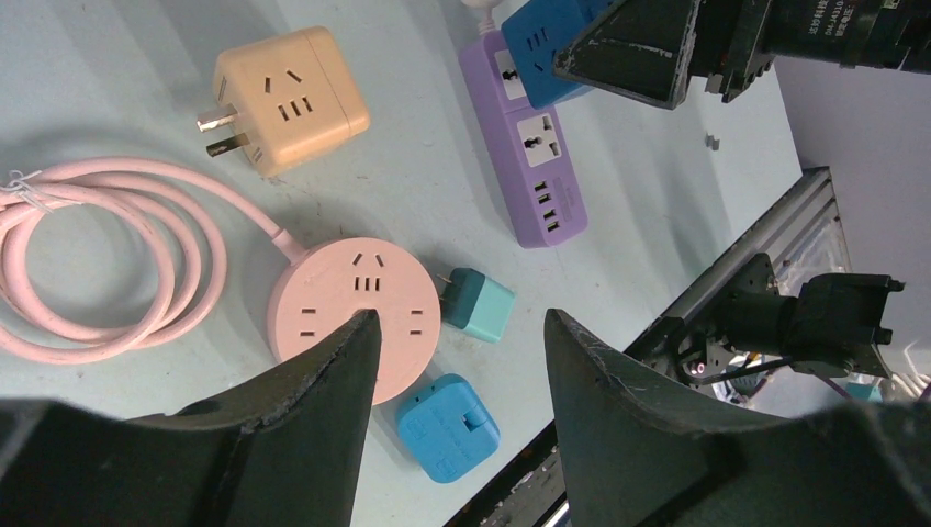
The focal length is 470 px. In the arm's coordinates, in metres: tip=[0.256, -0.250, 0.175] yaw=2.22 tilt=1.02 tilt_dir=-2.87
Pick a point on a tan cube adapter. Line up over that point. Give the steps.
Tan cube adapter: at (292, 109)
Spot straight below the gripper: (324, 300)
Gap right in the image ≈ -0.032 m
Gap up in the image ≈ 0.096 m
Image right, in the arm's axes = (cos(yaw), sin(yaw)) = (cos(2.22), sin(2.22)) = (-0.605, 0.797)
Image up, in the arm's axes = (-sin(yaw), cos(yaw)) = (-0.797, -0.605)
Move = gap right · image right + gap up · image up = -0.032 · (-0.605, 0.797) + 0.096 · (-0.797, -0.605) = (-0.057, -0.084) m
Target = tip + move = (0.256, -0.250) + (-0.057, -0.084) = (0.199, -0.334) m
Distance to move = √((-0.057)² + (-0.084)²) = 0.102 m
Lined up before moving (within 0.02 m)? 0.102 ≥ 0.02, so no
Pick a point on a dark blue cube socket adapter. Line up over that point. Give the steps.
Dark blue cube socket adapter: at (447, 428)
Spot straight below the gripper: (324, 300)
Gap right in the image ≈ 0.075 m
Gap up in the image ≈ -0.086 m
Image right, in the arm's axes = (cos(yaw), sin(yaw)) = (cos(2.22), sin(2.22)) = (-0.605, 0.797)
Image up, in the arm's axes = (-sin(yaw), cos(yaw)) = (-0.797, -0.605)
Move = gap right · image right + gap up · image up = 0.075 · (-0.605, 0.797) + (-0.086) · (-0.797, -0.605) = (0.023, 0.112) m
Target = tip + move = (0.256, -0.250) + (0.023, 0.112) = (0.279, -0.138) m
Distance to move = √(0.023² + 0.112²) = 0.114 m
Lined up before moving (within 0.02 m)? 0.114 ≥ 0.02, so no
